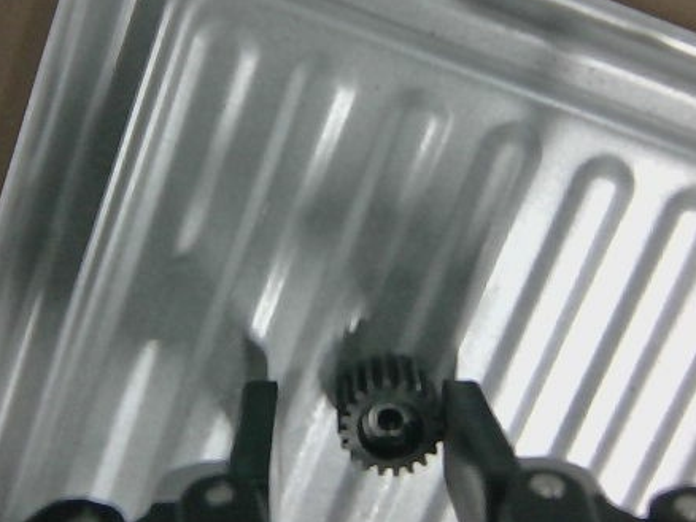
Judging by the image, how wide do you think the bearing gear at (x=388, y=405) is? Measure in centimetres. 2.0 centimetres
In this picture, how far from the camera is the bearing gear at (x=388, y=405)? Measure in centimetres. 14.7 centimetres
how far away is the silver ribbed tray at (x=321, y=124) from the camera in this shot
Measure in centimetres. 14.7 centimetres
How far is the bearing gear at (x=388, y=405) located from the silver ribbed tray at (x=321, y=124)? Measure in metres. 0.058 metres
